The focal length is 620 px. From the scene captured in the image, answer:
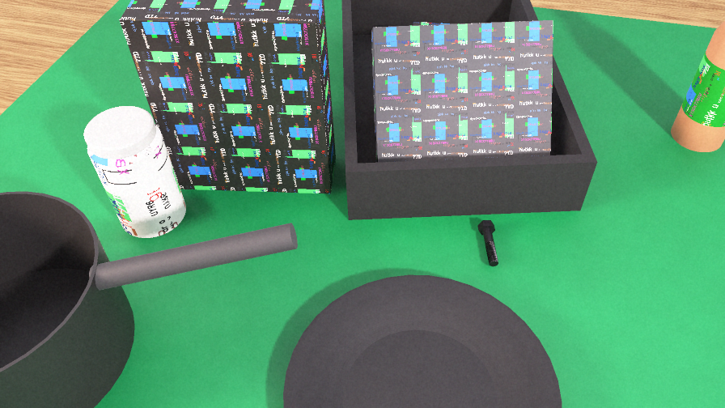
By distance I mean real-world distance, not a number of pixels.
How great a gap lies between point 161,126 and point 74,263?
0.17 meters

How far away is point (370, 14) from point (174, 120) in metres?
0.39

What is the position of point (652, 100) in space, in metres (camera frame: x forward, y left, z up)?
(0.825, -0.384, 0.137)

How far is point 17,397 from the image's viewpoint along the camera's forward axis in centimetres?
48.1

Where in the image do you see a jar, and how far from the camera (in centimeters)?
(135, 171), 60.8 centimeters

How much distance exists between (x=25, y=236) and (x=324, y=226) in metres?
0.30

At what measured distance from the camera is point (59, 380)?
0.50 meters

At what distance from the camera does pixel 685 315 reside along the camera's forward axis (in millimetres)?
604

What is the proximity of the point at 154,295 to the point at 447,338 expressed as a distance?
29.8 cm

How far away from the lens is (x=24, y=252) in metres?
0.63

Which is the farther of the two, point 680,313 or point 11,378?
point 680,313

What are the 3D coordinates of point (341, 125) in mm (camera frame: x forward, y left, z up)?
(806, 28, 101)

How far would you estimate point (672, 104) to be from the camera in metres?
0.82

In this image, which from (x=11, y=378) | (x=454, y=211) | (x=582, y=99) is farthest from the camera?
(x=582, y=99)

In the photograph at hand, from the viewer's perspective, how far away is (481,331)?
0.58 m

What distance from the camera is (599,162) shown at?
29.50 inches

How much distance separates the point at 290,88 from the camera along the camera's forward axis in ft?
2.02

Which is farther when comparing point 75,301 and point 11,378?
point 75,301

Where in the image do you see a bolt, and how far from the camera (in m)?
[487,234], 0.662 m

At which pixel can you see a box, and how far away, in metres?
[238,91], 0.621 metres
